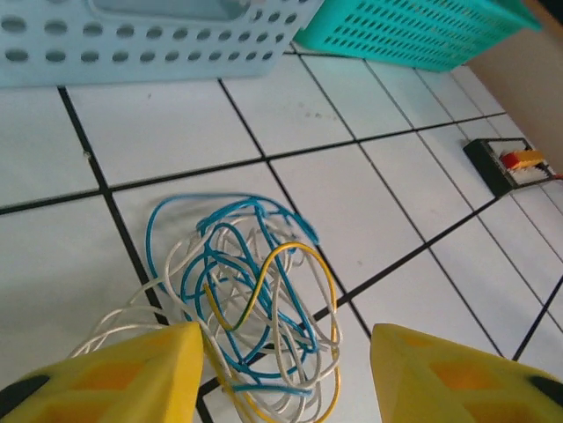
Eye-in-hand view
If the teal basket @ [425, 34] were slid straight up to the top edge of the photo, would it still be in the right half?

Yes

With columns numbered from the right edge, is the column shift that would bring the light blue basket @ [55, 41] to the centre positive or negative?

Negative

